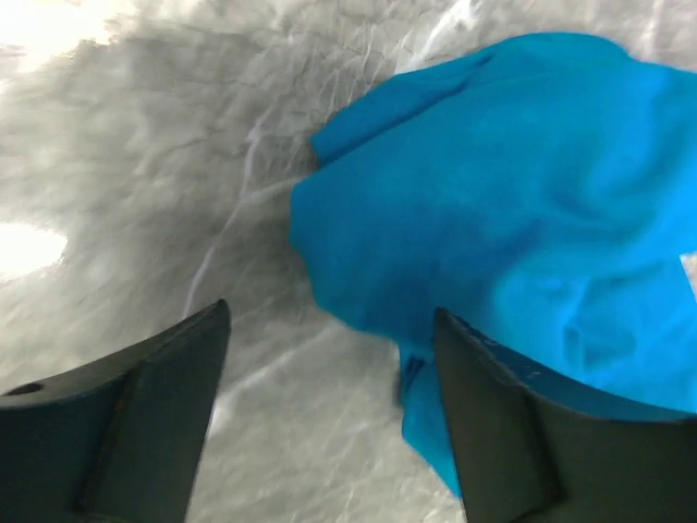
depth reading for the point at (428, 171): 13.6 cm
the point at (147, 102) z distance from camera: 13.3 cm
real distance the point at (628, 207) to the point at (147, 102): 15.7 cm
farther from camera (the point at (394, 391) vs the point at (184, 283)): the point at (394, 391)
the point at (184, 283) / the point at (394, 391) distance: 12.4 cm
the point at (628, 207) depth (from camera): 13.7 cm
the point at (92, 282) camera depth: 14.5 cm
